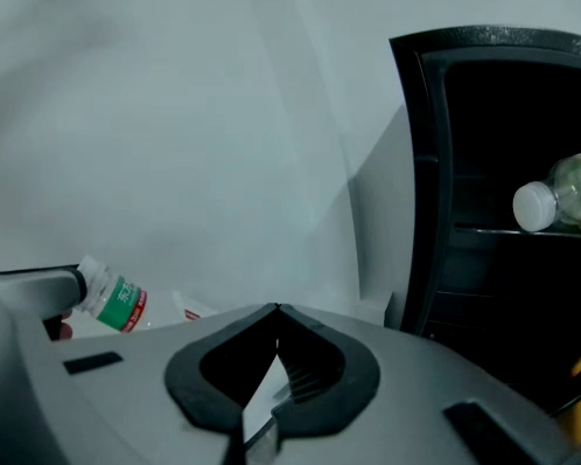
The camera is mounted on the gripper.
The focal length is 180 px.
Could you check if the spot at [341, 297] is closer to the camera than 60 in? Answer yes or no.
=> yes
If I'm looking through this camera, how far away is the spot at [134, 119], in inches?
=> 8.0
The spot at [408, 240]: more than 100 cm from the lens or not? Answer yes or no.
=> no
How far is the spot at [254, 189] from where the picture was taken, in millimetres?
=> 421
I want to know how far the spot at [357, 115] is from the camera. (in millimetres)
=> 411
